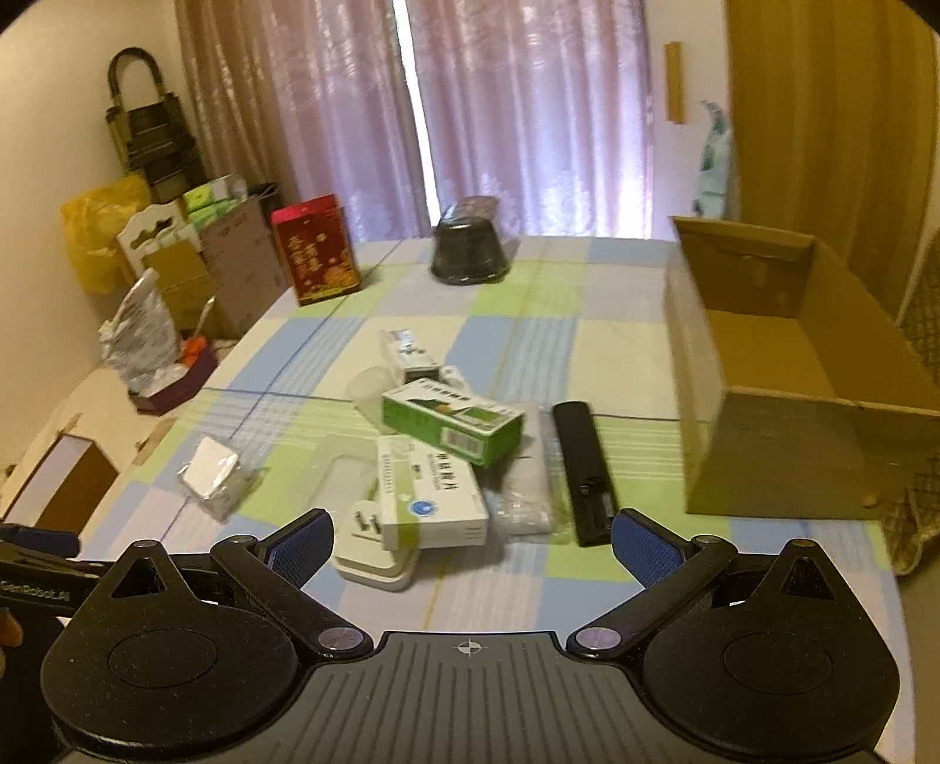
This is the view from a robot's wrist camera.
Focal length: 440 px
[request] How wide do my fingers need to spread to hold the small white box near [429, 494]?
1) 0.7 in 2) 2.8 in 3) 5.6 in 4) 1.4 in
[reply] 2) 2.8 in
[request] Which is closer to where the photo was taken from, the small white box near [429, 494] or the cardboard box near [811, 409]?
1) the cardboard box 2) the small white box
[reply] 1) the cardboard box
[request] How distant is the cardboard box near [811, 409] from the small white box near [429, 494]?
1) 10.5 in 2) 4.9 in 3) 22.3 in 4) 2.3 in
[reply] 1) 10.5 in
